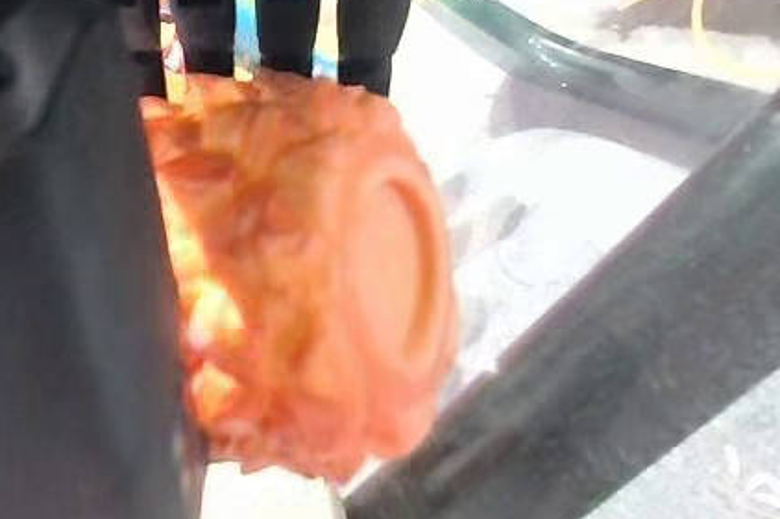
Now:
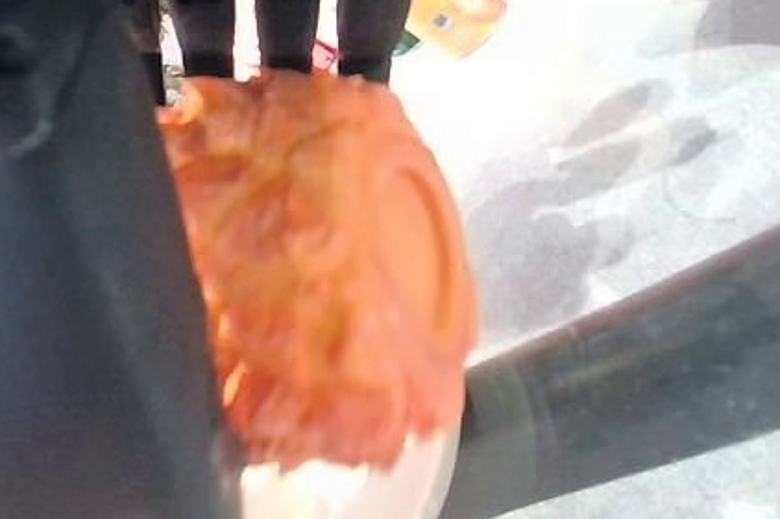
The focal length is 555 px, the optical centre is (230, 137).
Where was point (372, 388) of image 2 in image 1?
moved
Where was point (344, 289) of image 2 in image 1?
moved
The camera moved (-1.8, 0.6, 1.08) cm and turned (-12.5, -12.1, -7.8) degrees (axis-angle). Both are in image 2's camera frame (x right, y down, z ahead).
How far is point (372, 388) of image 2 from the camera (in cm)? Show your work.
Match in image 1: it moved, so can't triangulate
Estimated depth ≈ 8.3 cm
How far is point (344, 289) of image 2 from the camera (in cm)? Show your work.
Match in image 1: it moved, so can't triangulate
Estimated depth ≈ 8.4 cm
